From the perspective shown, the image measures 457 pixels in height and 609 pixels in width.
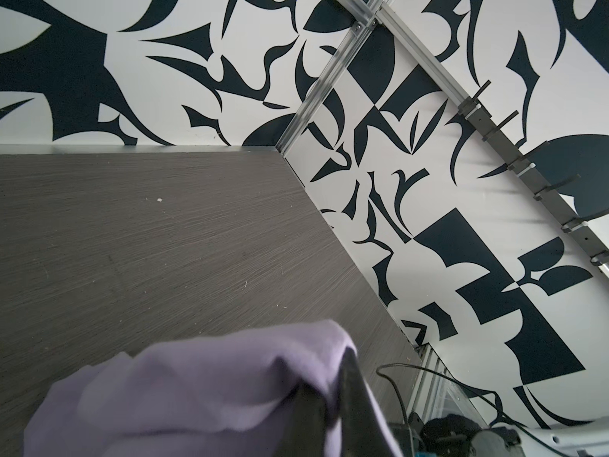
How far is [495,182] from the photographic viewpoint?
532 mm

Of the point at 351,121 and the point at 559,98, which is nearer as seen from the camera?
the point at 559,98

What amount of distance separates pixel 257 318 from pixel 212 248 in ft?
0.479

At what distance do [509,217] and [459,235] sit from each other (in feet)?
0.358

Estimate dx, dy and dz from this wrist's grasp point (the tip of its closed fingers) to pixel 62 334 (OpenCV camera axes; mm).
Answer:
(-284, 66, 233)

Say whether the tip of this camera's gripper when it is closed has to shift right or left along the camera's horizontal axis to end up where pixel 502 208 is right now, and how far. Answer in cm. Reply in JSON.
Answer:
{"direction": "right", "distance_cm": 44.2}

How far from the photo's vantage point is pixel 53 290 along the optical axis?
345mm

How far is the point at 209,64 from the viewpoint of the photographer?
0.502 metres

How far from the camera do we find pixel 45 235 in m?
0.370

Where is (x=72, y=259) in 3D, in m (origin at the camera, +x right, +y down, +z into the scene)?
(-0.303, 0.037, 0.372)

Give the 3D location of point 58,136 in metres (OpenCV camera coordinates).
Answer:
(-0.399, -0.141, 0.455)

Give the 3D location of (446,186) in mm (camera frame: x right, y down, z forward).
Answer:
(352, -97, 594)

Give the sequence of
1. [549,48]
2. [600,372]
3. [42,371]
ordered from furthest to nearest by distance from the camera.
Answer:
[600,372]
[549,48]
[42,371]

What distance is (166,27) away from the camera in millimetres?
415

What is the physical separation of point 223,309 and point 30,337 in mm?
211

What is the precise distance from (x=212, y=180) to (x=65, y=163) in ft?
0.747

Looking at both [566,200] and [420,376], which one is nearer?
[566,200]

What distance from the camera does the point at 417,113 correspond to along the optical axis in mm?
597

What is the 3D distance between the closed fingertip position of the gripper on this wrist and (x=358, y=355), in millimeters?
512

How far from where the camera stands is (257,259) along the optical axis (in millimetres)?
540

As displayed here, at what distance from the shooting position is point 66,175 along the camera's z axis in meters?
0.424

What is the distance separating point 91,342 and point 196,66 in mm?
443

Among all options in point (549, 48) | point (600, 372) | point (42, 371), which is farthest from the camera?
point (600, 372)

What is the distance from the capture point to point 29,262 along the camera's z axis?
13.68 inches

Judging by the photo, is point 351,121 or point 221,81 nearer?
point 221,81

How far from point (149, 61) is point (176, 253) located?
0.986ft

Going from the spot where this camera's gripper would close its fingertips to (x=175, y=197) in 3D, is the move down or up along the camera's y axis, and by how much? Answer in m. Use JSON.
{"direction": "up", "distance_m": 0.104}
